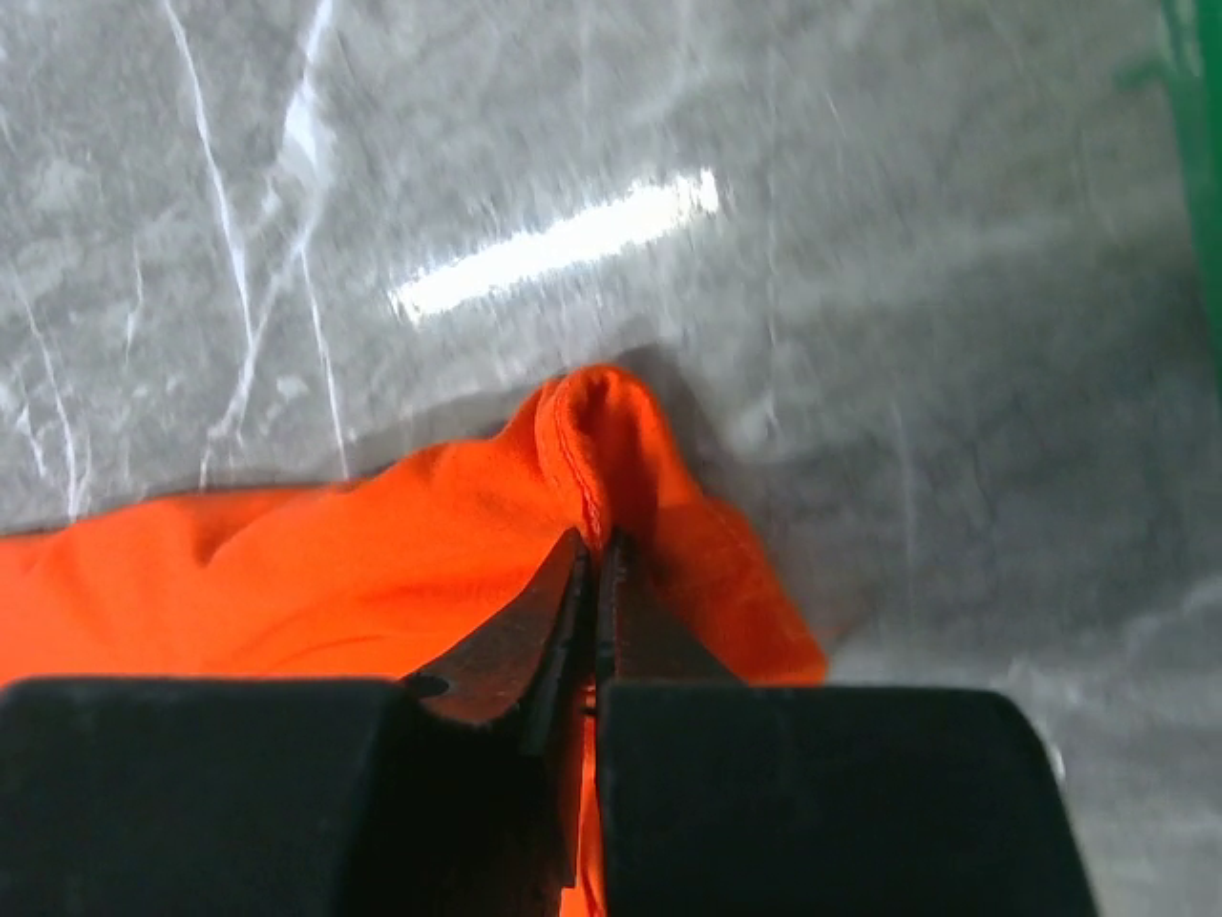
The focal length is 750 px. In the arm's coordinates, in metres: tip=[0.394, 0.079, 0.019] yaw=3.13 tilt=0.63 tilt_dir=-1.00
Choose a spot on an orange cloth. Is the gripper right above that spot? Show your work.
Orange cloth: at (363, 577)
Going straight down, the gripper lands at: (611, 534)
Offset right in the picture ≈ -0.055 m
Offset up in the picture ≈ -0.016 m
Picture right, in the arm's axes = (cos(yaw), sin(yaw)) = (cos(3.13), sin(3.13)) = (-1.000, 0.012)
Picture up, in the arm's axes = (-sin(yaw), cos(yaw)) = (-0.012, -1.000)
Move = offset right × picture right + offset up × picture up = -0.055 × (-1.000, 0.012) + (-0.016) × (-0.012, -1.000) = (0.055, 0.015) m
Goal = tip + move = (0.394, 0.079) + (0.055, 0.015) = (0.449, 0.094) m
Distance to move = √(0.055² + 0.015²) = 0.057 m
Lined up (within 0.02 m)? 0.057 ≥ 0.02, so no
